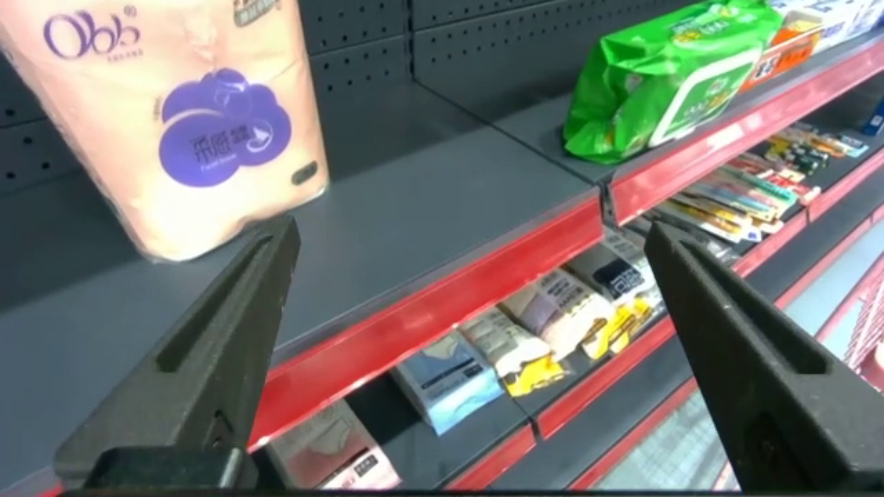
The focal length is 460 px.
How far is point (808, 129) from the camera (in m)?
1.24
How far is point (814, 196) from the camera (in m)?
1.05
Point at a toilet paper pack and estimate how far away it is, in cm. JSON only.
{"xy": [194, 124], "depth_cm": 29.3}
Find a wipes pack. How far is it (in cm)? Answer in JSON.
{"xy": [677, 76], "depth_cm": 35.3}
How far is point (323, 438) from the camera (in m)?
0.63
